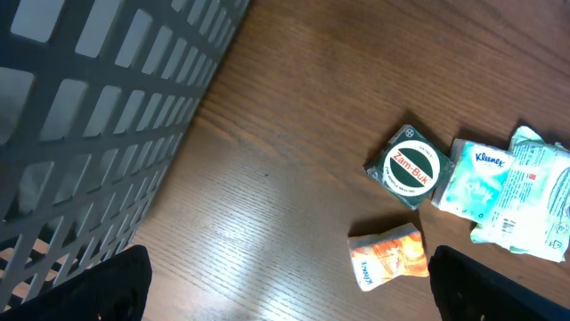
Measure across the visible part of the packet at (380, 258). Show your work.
Real size ≈ 7.3 cm
Opposite edges: (352, 265), (423, 248)
Apparent size = √((423 - 352)² + (265 - 248)²) = 73 px
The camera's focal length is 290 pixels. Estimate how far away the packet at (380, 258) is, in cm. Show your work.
Depth = focal length × real size / apparent size = 290 × 7.3 / 73 = 29.0 cm
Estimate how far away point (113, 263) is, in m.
0.081
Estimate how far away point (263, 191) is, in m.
0.326
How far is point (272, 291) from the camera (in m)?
0.338
